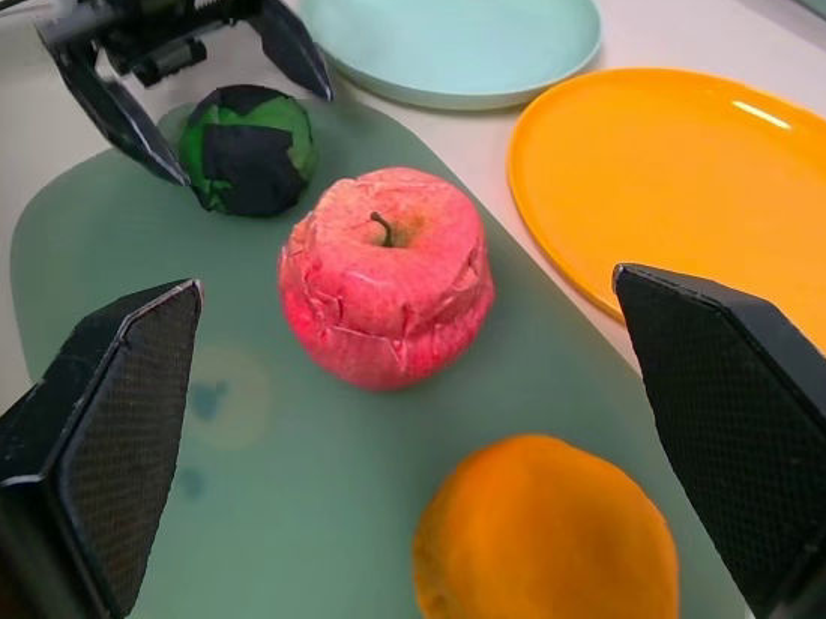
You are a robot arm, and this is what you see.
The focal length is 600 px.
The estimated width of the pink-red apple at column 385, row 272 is 7.3 cm.
